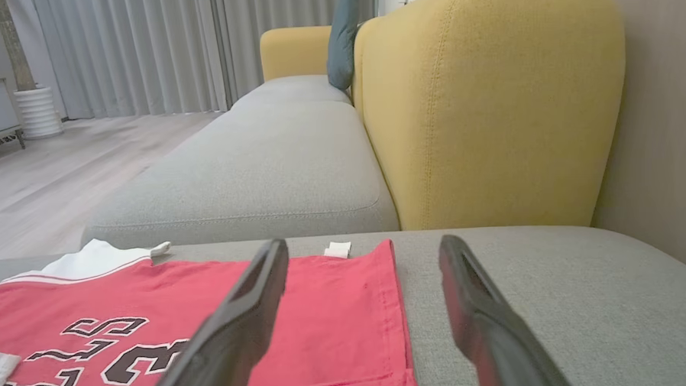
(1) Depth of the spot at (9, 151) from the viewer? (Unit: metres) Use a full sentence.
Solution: The z-distance from the camera to the spot at (9, 151) is 2.674 m.
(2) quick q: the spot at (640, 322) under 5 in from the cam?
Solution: No
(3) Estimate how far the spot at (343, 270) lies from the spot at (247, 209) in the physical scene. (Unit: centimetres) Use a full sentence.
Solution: The vector from the spot at (247, 209) to the spot at (343, 270) has a length of 32.3 cm.
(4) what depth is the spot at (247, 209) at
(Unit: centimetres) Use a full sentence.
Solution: In camera coordinates, the spot at (247, 209) has a depth of 64.7 cm.
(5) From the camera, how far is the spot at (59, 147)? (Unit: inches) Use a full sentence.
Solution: The spot at (59, 147) appears at a camera distance of 107.5 in.
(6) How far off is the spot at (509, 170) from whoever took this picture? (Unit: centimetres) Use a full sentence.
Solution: In camera coordinates, the spot at (509, 170) has a depth of 55.2 cm.
